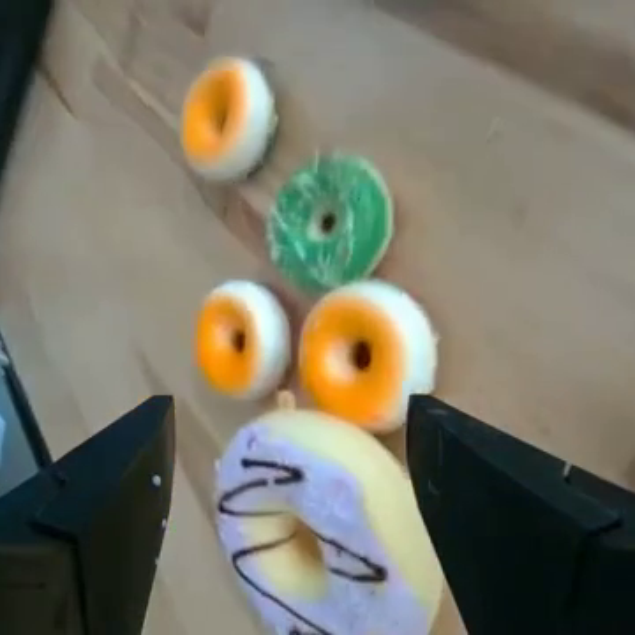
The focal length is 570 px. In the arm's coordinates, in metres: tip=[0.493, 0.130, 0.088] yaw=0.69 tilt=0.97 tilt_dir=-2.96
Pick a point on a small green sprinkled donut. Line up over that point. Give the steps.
Small green sprinkled donut: at (332, 209)
Where the gripper would land: (519, 394)
Gap right in the picture ≈ -0.055 m
Gap up in the picture ≈ 0.062 m
Picture right, in the arm's axes = (cos(yaw), sin(yaw)) = (cos(0.69), sin(0.69)) = (0.771, 0.637)
Picture up, in the arm's axes = (-sin(yaw), cos(yaw)) = (-0.637, 0.771)
Move = gap right × picture right + gap up × picture up = -0.055 × (0.771, 0.637) + 0.062 × (-0.637, 0.771) = (-0.082, 0.013) m
Target = tip + move = (0.493, 0.130) + (-0.082, 0.013) = (0.411, 0.143) m
Distance to move = √((-0.082)² + 0.013²) = 0.083 m
Lined up before moving (within 0.02 m)? 0.083 ≥ 0.02, so no
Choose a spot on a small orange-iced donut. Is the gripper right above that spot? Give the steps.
Small orange-iced donut: at (367, 341)
Where the gripper would land: (519, 394)
Gap right in the picture ≈ -0.040 m
Gap up in the picture ≈ 0.016 m
Picture right, in the arm's axes = (cos(yaw), sin(yaw)) = (cos(0.69), sin(0.69)) = (0.771, 0.637)
Picture up, in the arm's axes = (-sin(yaw), cos(yaw)) = (-0.637, 0.771)
Move = gap right × picture right + gap up × picture up = -0.040 × (0.771, 0.637) + 0.016 × (-0.637, 0.771) = (-0.041, -0.013) m
Target = tip + move = (0.493, 0.130) + (-0.041, -0.013) = (0.452, 0.117) m
Distance to move = √((-0.041)² + (-0.013)²) = 0.043 m
Lined up (within 0.02 m)? 0.043 ≥ 0.02, so no
